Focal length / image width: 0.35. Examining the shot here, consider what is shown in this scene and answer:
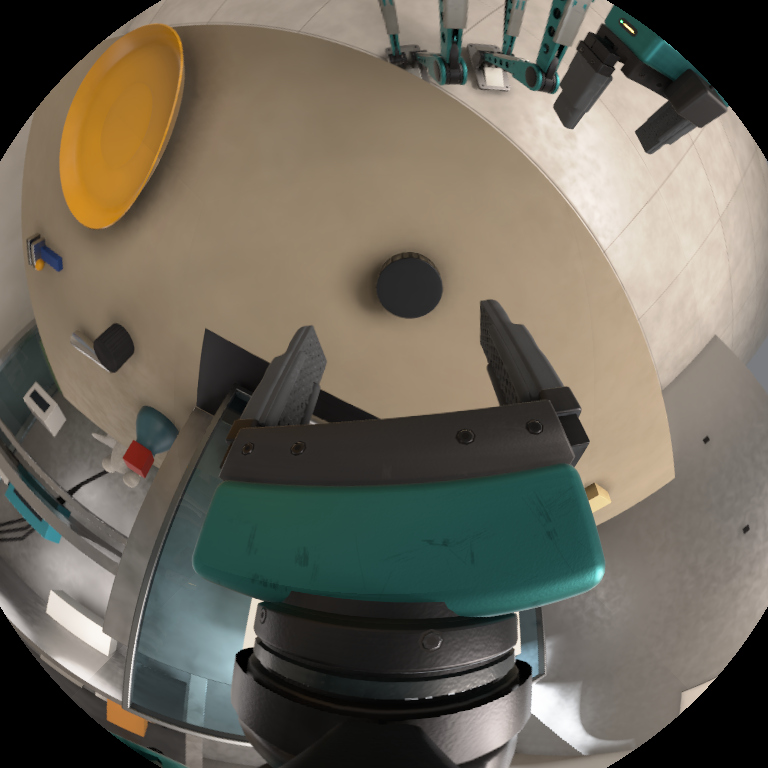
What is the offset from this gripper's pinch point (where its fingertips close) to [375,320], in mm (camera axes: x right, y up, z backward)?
(-17, 37, -125)

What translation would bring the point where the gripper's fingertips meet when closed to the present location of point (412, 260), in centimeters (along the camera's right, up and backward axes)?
(1.6, 7.5, -6.0)

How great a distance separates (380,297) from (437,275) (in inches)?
2.18

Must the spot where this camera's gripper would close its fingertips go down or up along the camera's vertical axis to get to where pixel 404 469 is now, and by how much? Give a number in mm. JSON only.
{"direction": "down", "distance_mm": 49}

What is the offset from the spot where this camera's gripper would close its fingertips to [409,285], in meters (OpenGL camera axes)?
(0.015, 0.058, -0.075)

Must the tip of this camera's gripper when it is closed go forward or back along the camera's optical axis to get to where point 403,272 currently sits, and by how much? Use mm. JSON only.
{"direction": "forward", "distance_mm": 67}

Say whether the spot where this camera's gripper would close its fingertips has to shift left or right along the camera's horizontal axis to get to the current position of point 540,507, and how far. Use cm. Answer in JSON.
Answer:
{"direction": "right", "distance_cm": 2.3}

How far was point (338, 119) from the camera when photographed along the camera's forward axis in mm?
142

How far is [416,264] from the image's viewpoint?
0.212m

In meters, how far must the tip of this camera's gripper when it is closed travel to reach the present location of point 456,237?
0.133

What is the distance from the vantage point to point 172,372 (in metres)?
0.344

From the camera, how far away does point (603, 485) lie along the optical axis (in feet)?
1.769

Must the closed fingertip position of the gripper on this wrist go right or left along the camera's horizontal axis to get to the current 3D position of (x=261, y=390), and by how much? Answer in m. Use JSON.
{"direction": "left", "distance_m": 0.061}

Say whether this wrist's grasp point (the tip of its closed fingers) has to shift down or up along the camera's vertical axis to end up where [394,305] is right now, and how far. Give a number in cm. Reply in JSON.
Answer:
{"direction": "up", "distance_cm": 4.3}

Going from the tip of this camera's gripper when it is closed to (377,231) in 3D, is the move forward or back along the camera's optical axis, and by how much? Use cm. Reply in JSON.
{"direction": "forward", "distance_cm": 6.3}

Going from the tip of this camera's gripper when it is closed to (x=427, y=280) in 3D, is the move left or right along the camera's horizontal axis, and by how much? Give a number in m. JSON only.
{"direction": "right", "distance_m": 0.030}

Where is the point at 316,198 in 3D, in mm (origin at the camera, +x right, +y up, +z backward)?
(-60, 165, -193)

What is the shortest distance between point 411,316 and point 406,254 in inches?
2.31

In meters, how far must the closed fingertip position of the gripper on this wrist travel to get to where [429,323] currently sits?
0.134

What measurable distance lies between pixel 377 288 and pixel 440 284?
56mm
